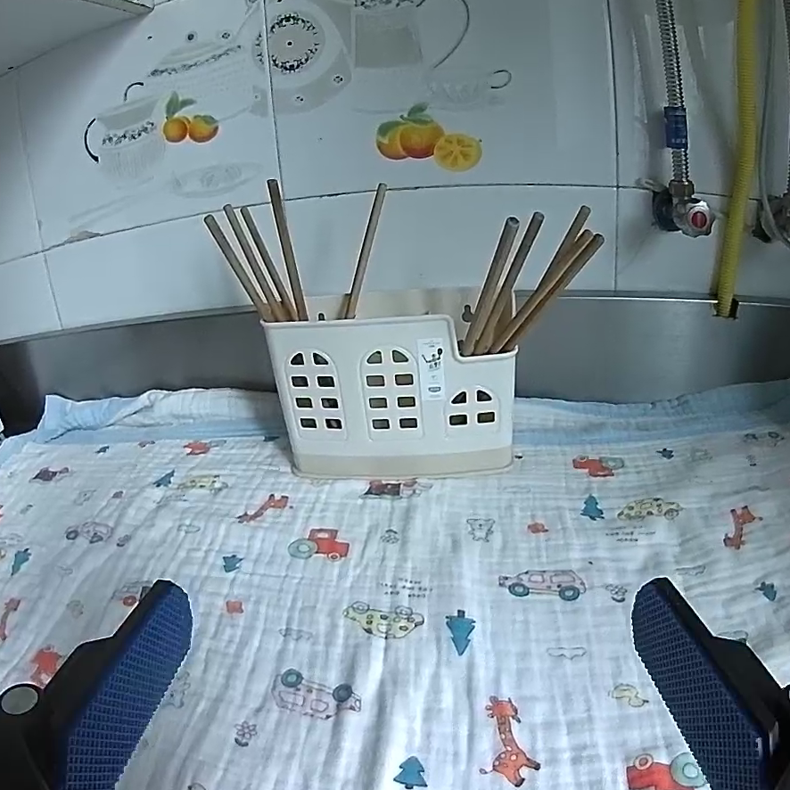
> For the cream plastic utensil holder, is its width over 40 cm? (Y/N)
N
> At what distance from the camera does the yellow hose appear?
48 cm
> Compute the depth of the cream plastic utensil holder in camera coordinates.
43 cm
